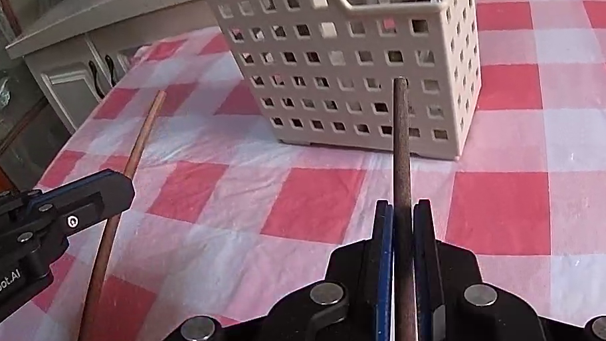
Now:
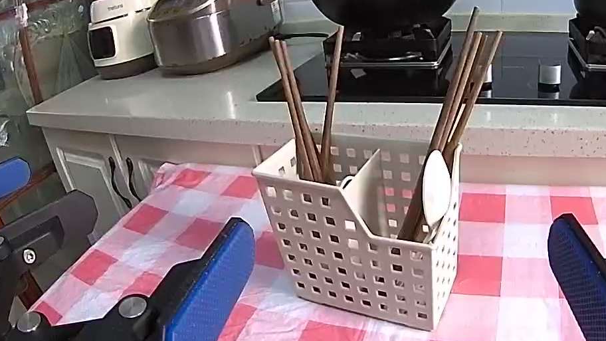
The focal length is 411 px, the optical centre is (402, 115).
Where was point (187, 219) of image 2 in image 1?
[158, 89]
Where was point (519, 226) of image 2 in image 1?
[552, 30]
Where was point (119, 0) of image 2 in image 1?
out of view
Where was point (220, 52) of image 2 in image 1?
out of view
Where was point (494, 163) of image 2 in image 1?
out of view
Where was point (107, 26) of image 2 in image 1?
out of view
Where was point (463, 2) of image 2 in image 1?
out of view
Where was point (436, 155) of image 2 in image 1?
out of view
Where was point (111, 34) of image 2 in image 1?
out of view
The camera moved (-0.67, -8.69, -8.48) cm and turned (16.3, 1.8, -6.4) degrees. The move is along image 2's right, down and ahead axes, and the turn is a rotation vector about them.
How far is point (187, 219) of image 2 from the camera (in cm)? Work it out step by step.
Same point in image 1: (158, 89)
Lens distortion: too large to triangulate
Depth ≈ 49.6 cm
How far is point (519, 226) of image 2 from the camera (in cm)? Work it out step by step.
Same point in image 1: (552, 30)
Lens distortion: too large to triangulate
Depth ≈ 44.7 cm
